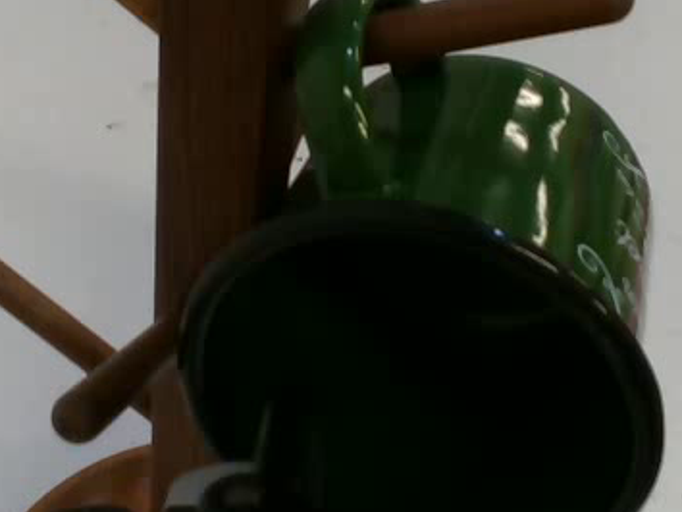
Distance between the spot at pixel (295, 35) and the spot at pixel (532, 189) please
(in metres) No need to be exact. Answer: Estimated: 0.05 metres.
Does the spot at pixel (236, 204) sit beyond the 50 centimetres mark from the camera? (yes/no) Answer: no
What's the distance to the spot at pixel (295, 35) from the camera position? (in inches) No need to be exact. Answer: 8 inches.
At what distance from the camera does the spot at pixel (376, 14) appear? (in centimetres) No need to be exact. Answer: Approximately 21 centimetres.
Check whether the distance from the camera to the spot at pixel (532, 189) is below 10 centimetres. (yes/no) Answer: no
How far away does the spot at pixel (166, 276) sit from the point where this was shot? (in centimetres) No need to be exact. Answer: It's 24 centimetres away.
